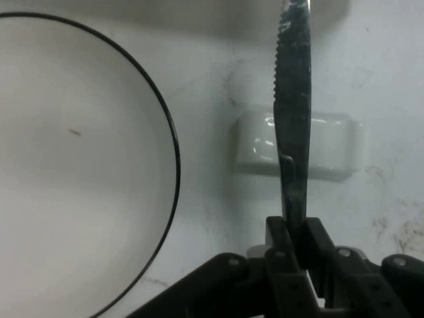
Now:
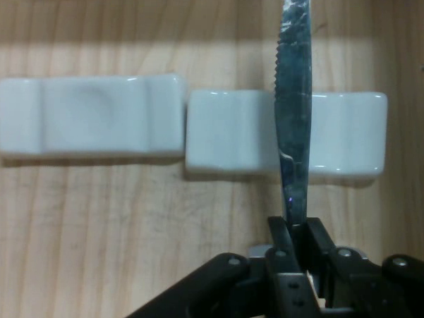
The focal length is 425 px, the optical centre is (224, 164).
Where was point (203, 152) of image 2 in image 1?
out of view
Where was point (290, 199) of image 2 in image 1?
moved
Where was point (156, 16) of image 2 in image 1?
out of view
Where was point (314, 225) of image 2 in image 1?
on the gripper
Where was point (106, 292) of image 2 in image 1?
out of view
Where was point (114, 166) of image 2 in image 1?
out of view
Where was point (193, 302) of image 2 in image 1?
on the gripper
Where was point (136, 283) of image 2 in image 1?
out of view
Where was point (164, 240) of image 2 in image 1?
out of view
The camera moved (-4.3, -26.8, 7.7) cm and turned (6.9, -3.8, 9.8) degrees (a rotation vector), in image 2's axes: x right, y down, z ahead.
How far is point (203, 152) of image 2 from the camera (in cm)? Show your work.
Same point in image 1: out of view, so can't triangulate
Estimated depth ≈ 23.3 cm
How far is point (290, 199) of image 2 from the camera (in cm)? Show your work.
Same point in image 1: it moved, so can't triangulate
Estimated depth ≈ 17.5 cm
